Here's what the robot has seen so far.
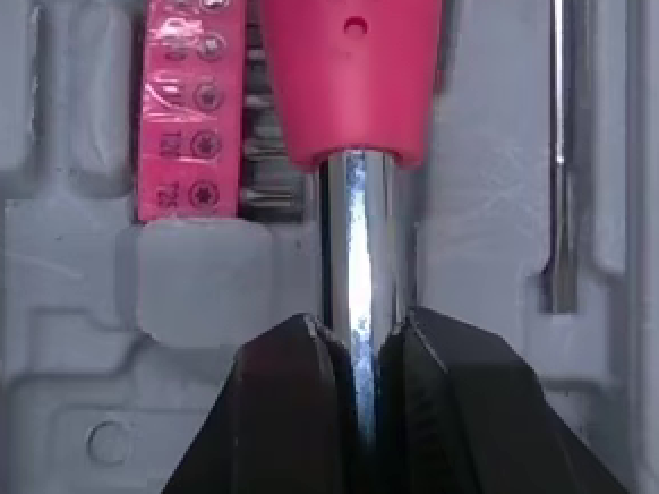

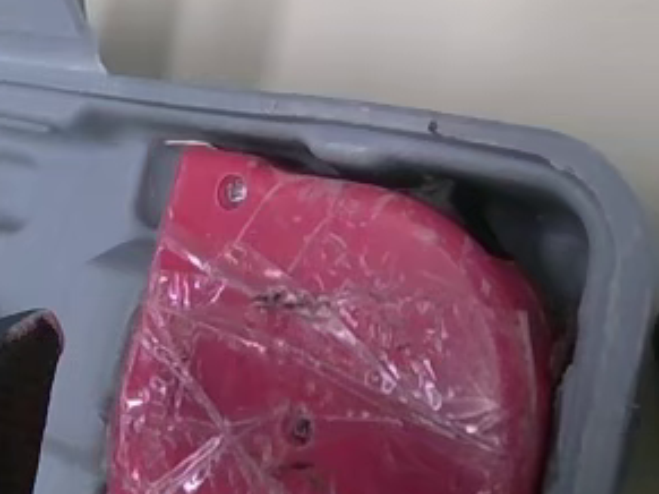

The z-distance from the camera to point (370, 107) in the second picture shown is 10.6 centimeters.
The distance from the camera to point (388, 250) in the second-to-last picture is 9.8 centimeters.
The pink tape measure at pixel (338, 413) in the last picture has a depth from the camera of 10.4 centimeters.
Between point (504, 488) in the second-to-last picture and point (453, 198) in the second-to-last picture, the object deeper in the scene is point (453, 198) in the second-to-last picture.
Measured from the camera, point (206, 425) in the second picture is 11.1 centimeters away.
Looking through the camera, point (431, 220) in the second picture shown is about 10.1 centimeters away.
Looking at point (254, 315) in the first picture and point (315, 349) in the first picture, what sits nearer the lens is point (315, 349) in the first picture.
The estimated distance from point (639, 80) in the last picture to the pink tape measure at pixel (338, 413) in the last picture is 5.3 centimeters.
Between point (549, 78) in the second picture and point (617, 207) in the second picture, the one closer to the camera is point (617, 207) in the second picture.
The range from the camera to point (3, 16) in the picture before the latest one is 14.0 centimeters.
